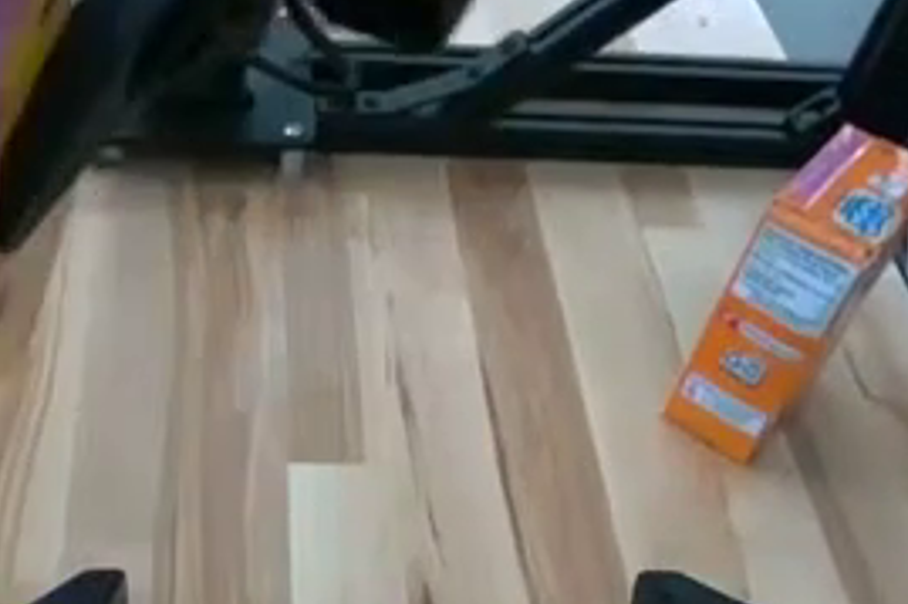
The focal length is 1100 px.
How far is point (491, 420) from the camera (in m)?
0.475
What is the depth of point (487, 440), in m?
0.468
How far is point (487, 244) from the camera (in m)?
0.545
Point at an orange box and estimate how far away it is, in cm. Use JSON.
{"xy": [845, 207], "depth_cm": 38.6}
